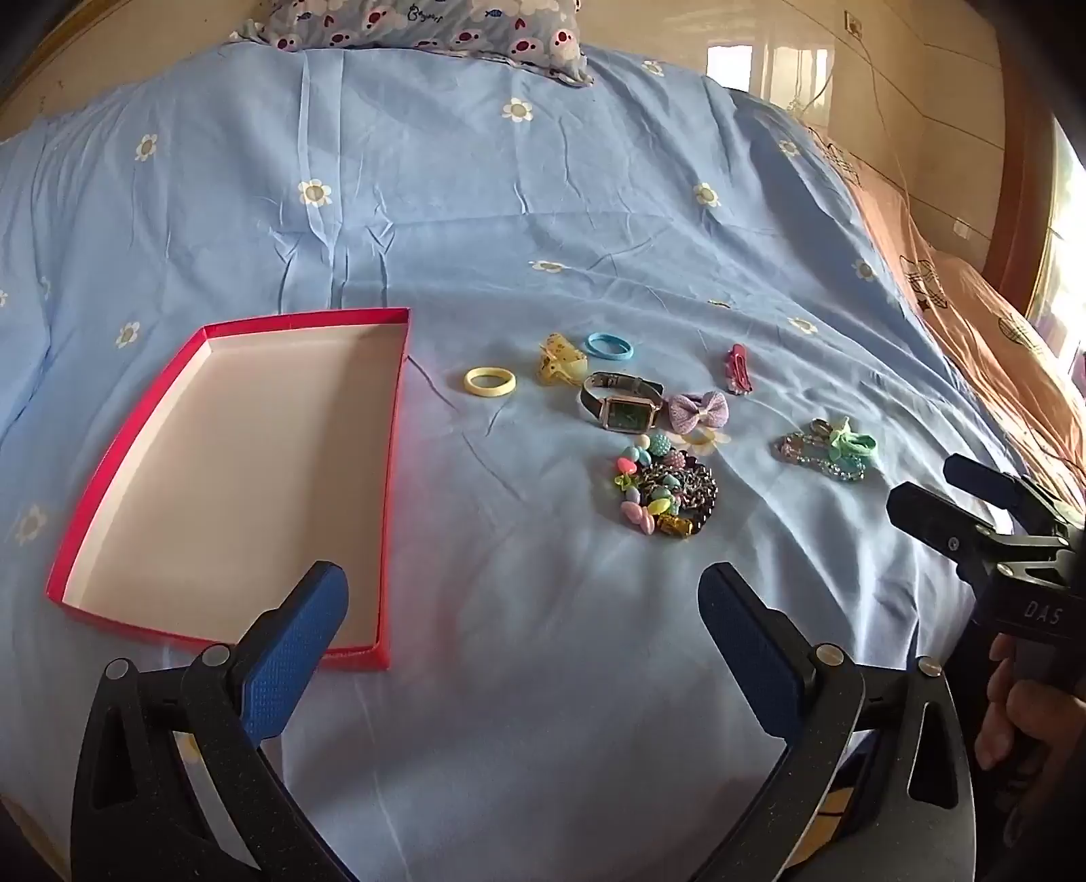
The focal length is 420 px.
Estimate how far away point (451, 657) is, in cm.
15.6
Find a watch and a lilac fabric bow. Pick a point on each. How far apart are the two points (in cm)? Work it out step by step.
Watch: at (631, 414), depth ~ 26.9 cm
Lilac fabric bow: at (687, 412), depth ~ 27.5 cm
Difference in the image plane ~ 4.3 cm
Depth difference = 27.5 - 26.9 = 0.6 cm
Total distance = sqrt(difference in the image plane**2 + depth difference**2) = sqrt(4.3**2 + 0.6**2) = 4.3 cm
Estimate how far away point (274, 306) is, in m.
0.419
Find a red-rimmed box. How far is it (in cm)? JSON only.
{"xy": [250, 467], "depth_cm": 22.5}
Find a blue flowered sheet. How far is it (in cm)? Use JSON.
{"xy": [560, 721], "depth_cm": 13.3}
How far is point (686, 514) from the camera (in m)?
0.211
